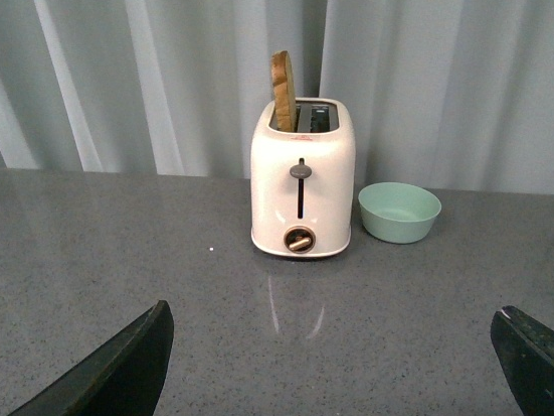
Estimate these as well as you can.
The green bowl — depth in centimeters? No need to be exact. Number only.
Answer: 65
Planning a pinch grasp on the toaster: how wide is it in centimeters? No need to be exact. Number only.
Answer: 12
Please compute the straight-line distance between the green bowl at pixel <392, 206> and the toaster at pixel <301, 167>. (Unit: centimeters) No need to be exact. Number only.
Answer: 26
